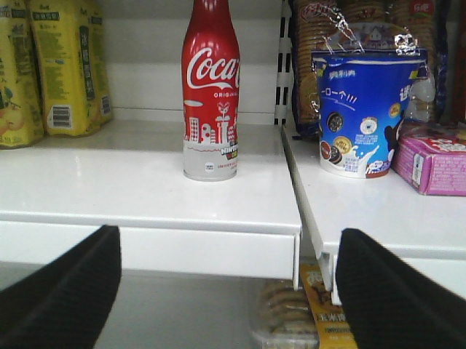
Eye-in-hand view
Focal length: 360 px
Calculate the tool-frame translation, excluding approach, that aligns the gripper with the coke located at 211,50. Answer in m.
Left: 0.014 m, up: 0.051 m
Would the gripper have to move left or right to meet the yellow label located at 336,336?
Right
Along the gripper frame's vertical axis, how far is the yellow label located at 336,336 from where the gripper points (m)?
Down: 0.272 m
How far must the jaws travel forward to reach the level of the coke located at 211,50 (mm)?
Approx. 206 mm
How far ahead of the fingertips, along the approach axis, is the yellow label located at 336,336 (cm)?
Approx. 22.0 cm
